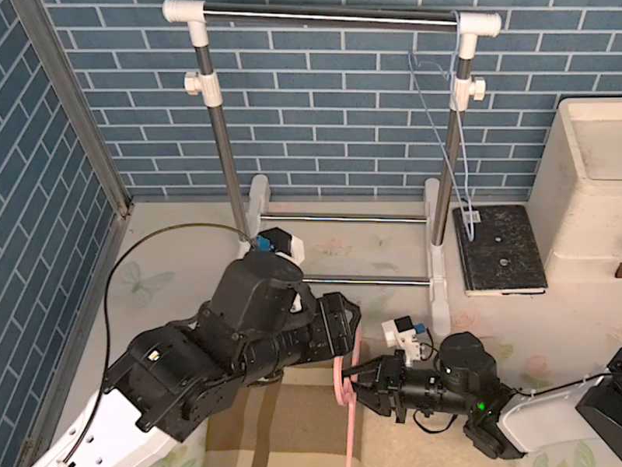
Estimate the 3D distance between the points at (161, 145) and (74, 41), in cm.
24.5
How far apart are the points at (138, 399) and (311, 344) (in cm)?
19.8
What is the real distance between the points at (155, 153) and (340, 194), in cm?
39.5
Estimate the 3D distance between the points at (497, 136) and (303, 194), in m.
0.434
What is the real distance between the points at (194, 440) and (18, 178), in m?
0.504
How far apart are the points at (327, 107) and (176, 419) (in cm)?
76.1
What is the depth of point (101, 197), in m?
1.200
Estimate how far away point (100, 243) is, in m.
1.205
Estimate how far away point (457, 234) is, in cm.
116.2
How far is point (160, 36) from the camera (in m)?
0.978
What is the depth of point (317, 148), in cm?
117.3
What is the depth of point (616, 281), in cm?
108.3
